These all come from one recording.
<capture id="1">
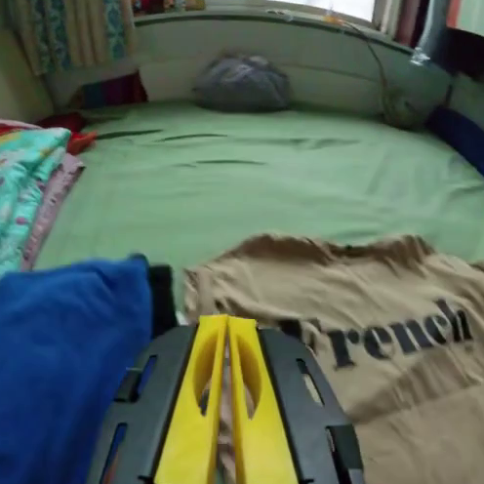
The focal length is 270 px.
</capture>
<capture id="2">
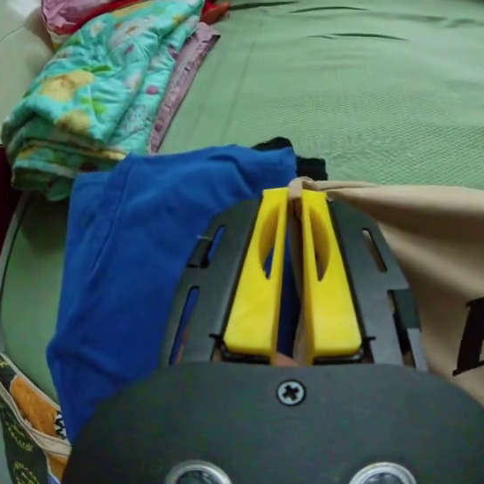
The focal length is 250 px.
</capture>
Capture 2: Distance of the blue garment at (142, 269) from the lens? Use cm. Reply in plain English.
Close to 22.1 centimetres.
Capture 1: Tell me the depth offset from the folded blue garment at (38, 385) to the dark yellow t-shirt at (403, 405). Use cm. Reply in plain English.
It's 11.4 centimetres deeper.
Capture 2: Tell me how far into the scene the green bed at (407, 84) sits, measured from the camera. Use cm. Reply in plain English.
Somewhere near 34.5 centimetres.
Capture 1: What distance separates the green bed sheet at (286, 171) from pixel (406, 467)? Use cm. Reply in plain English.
The distance is about 72.9 centimetres.
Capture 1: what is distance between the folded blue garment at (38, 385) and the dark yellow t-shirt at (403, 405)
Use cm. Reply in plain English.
Best guess: 46.7 centimetres.
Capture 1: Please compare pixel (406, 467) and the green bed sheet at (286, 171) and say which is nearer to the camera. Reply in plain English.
Pixel (406, 467) is closer to the camera.
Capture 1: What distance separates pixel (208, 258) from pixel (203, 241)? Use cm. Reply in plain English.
They're about 4.7 centimetres apart.
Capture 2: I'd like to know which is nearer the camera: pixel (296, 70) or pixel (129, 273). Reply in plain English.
It's pixel (129, 273).
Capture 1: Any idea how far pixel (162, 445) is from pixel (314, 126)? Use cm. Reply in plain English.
124.3 centimetres or so.
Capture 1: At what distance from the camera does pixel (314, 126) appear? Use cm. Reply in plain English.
The camera is 112.4 centimetres from pixel (314, 126).
